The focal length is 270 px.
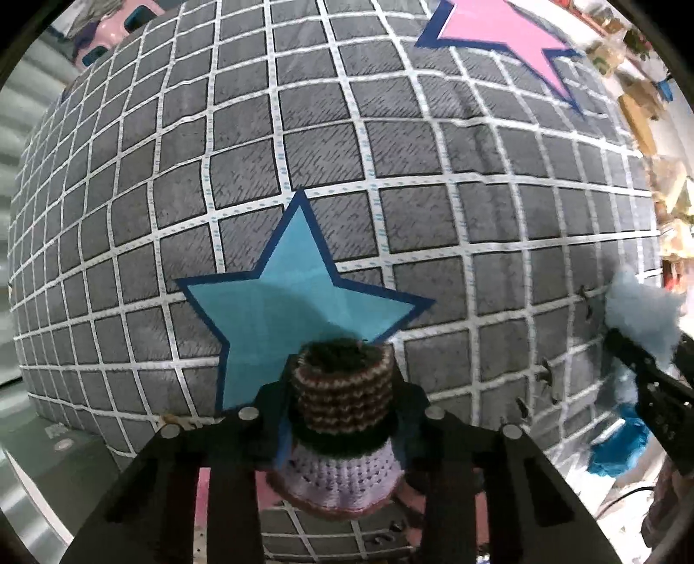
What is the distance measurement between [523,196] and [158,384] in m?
0.254

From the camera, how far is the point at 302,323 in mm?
132

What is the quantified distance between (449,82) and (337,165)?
0.098 meters

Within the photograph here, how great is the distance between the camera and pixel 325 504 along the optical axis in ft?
0.253

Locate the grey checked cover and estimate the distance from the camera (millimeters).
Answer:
(390, 152), 123 millimeters

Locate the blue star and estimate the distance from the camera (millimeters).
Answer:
(281, 304), 132 millimeters

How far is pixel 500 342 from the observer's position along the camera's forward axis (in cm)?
13.0

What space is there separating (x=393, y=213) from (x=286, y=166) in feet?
0.197

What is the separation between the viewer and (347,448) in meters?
0.075

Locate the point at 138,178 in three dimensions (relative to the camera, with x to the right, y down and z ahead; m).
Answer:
(-0.134, -0.078, 0.126)

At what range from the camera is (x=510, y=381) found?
132mm

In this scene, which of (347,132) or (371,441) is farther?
(347,132)

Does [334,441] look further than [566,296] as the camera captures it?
No

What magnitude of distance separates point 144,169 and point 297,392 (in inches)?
6.63

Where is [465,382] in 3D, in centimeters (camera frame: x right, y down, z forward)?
(7.0, 4.8, 13.2)

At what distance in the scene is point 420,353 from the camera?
13.2cm

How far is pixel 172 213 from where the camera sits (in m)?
0.128

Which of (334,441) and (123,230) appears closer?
(334,441)

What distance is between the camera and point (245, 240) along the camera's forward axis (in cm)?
12.9
